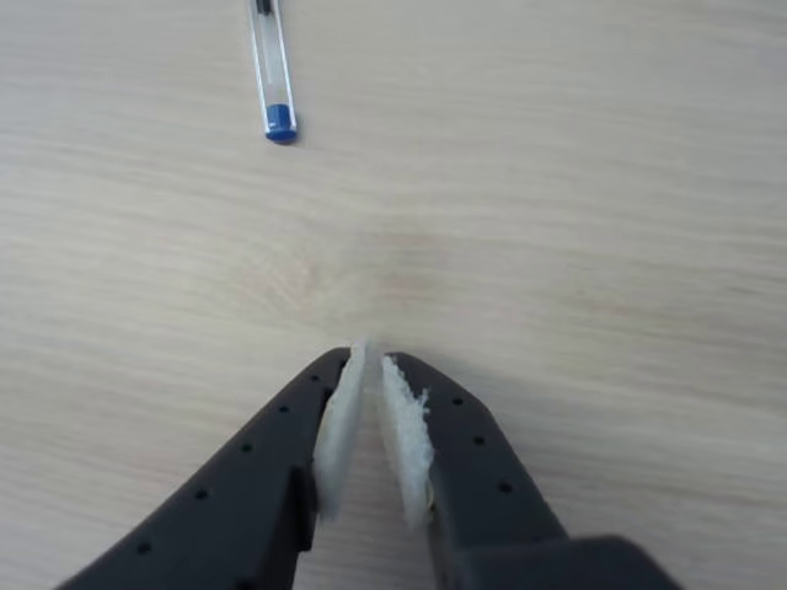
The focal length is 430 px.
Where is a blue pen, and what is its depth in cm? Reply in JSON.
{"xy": [272, 75], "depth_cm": 14.2}
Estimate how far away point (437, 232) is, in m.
0.133
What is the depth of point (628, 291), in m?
0.127
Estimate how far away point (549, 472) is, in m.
0.122
